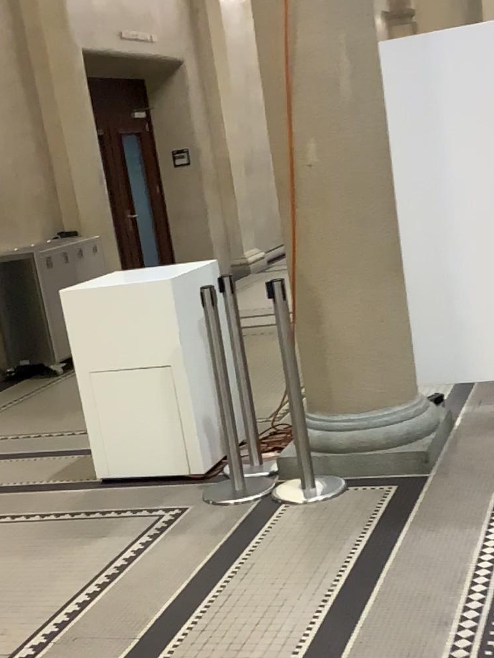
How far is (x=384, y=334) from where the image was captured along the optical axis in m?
4.73

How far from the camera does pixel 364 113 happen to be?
4.61 metres

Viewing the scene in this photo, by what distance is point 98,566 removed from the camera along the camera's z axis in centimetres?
409

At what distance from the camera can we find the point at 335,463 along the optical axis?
4.87 meters

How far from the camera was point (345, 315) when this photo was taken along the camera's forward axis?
15.4 feet

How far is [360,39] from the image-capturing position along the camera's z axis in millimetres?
4606

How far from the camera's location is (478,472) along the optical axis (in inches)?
179
